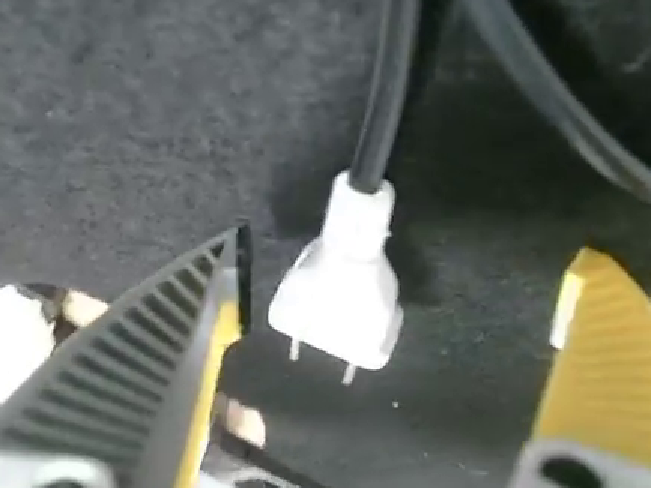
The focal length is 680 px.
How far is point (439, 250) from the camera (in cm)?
12.4
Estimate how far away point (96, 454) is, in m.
0.079
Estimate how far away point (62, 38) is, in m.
0.110
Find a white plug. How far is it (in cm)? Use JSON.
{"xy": [334, 304], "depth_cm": 12.1}
